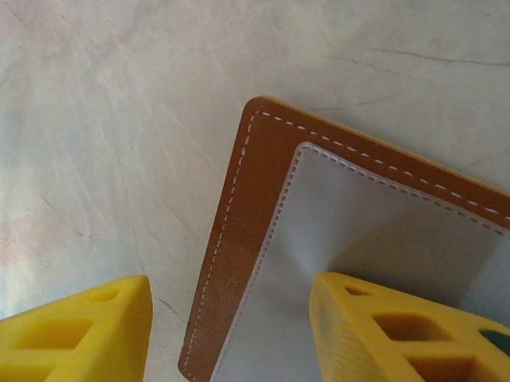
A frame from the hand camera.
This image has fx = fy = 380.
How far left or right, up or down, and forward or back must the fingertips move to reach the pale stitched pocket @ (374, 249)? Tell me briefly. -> 0.03 m right, 0.02 m up and 0.00 m back in the gripper frame.
